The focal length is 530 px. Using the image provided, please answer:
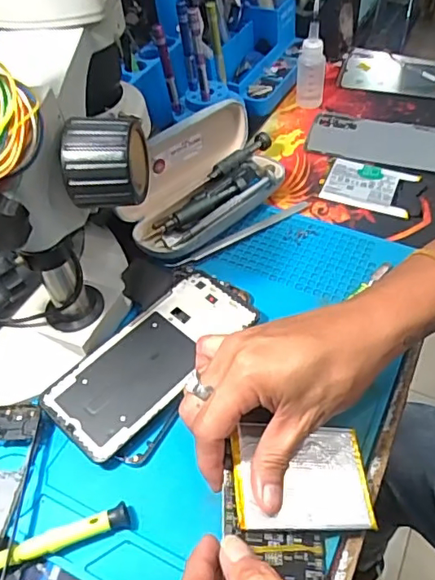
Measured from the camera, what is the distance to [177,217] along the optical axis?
457 millimetres

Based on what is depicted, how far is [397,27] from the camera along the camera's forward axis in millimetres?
1867

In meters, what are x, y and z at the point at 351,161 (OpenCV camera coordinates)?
(0.135, -0.128, 0.525)

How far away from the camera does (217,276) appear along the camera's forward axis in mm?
436

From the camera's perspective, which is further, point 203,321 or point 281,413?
point 203,321

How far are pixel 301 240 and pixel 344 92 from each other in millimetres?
243

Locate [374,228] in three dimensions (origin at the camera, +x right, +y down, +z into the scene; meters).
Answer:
(0.144, -0.056, 0.476)

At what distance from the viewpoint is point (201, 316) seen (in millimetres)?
407

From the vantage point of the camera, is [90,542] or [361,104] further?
[361,104]

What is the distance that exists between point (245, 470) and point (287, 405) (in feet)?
0.173

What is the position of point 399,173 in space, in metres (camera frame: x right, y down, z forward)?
(0.180, -0.114, 0.512)

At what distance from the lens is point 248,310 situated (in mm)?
410

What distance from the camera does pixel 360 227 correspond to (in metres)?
0.479

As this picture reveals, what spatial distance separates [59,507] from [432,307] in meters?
0.262

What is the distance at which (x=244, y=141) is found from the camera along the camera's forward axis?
0.529 meters

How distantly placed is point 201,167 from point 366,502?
0.333 metres

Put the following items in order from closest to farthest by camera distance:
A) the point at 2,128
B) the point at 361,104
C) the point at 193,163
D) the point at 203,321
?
the point at 2,128, the point at 203,321, the point at 193,163, the point at 361,104

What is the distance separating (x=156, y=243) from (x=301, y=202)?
144mm

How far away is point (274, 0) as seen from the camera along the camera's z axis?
2.061 feet

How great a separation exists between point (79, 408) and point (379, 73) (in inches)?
20.32

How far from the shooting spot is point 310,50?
21.67 inches

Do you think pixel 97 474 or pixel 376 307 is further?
pixel 97 474

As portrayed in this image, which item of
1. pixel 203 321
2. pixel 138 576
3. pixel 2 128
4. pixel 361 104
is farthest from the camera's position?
pixel 361 104
